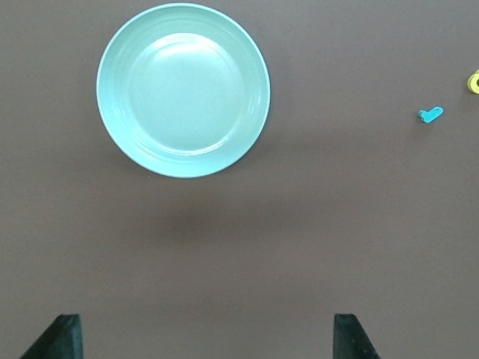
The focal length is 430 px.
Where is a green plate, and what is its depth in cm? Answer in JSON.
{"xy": [182, 86], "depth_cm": 50.2}
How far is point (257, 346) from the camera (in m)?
0.588
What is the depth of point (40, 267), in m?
0.557
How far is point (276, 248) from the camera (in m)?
0.555
